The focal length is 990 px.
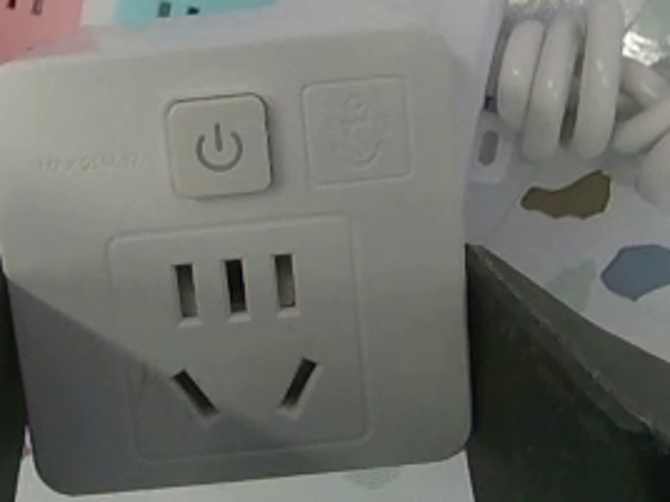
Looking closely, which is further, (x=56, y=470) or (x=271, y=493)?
(x=271, y=493)

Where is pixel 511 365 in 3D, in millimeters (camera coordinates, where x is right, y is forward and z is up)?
(20, 118, -13)

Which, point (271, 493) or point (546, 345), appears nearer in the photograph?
point (546, 345)

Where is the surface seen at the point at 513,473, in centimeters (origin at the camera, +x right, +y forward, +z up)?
(2.0, 11.8, -2.5)

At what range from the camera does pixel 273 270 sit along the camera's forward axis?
12.4 cm

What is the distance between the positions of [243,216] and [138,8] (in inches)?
3.84

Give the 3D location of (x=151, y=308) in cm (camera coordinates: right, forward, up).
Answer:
(-2.3, 12.4, -0.7)

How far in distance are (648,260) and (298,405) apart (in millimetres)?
121

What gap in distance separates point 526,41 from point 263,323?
100mm

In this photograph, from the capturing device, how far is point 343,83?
118 millimetres

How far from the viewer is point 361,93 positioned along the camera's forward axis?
11.8 cm

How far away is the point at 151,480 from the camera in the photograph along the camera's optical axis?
0.436ft

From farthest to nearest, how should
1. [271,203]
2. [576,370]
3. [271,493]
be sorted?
[271,493] → [271,203] → [576,370]

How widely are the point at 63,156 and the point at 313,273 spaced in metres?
0.034

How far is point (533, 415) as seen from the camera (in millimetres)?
109

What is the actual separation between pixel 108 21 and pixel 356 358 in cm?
10.9

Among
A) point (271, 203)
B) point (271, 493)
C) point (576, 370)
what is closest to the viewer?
point (576, 370)

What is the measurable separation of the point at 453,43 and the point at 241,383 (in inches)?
3.67

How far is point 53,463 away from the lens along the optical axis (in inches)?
5.16

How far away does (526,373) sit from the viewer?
0.366 feet

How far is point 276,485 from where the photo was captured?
0.250 metres

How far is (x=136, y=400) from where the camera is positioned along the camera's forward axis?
0.422 ft
